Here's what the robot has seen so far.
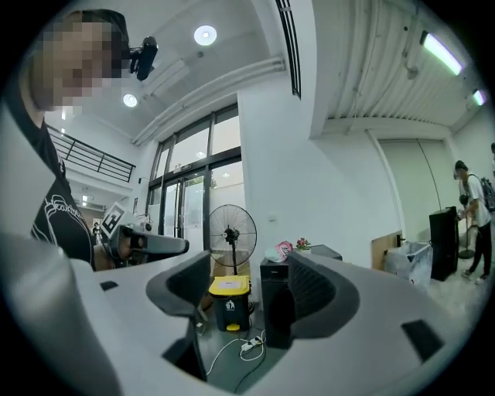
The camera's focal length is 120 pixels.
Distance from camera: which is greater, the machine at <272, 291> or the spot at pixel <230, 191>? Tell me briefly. The farther one is the spot at pixel <230, 191>.
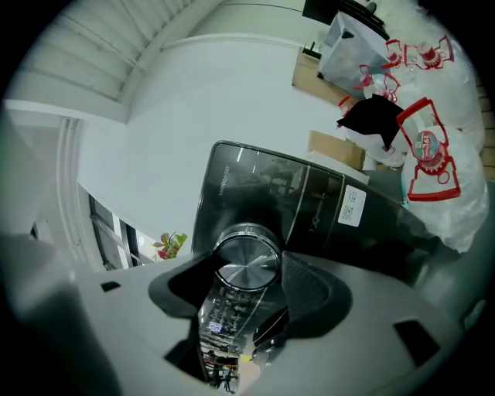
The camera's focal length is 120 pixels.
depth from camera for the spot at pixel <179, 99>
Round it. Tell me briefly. I'd estimate 80 centimetres.
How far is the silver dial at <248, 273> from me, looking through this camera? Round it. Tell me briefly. It's about 9 centimetres away.
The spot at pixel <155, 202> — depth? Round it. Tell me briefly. Estimated at 88 centimetres.
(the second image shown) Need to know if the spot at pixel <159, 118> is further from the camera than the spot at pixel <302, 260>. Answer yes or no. yes
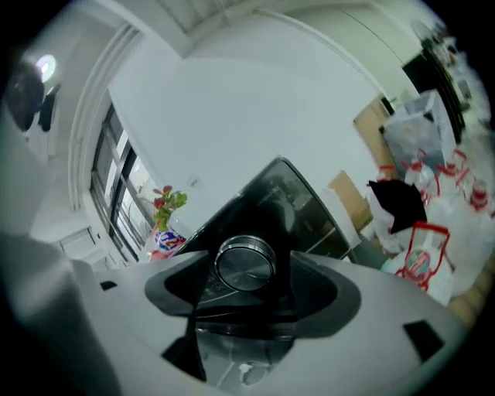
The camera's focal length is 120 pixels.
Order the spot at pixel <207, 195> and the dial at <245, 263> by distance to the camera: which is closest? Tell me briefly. The nearer one is the dial at <245, 263>.
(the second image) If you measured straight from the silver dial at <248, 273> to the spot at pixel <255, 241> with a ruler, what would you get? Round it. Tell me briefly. It comes to 3 centimetres.
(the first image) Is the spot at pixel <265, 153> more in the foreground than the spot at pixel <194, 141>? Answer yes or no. yes
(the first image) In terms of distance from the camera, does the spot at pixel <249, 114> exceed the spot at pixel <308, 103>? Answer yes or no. yes
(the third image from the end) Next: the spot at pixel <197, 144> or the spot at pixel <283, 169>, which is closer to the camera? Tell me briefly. The spot at pixel <283, 169> is in front.
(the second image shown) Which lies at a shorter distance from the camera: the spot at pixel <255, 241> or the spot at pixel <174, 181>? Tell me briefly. The spot at pixel <255, 241>, I think.
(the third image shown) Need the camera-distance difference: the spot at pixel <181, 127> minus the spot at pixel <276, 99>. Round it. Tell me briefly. The spot at pixel <181, 127> is farther by 16 centimetres.
